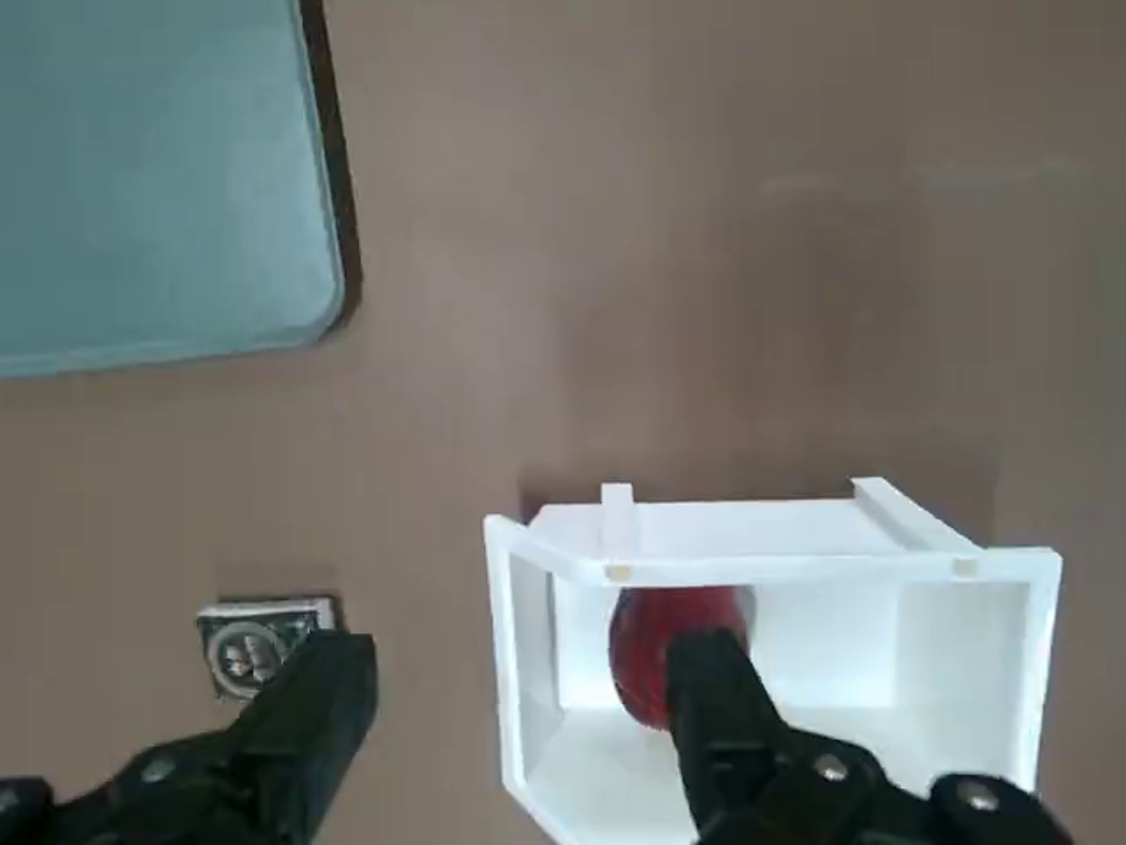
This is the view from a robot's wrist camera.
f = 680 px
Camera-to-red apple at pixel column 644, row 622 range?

about 34.0 cm

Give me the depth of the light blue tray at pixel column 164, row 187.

about 35.8 cm

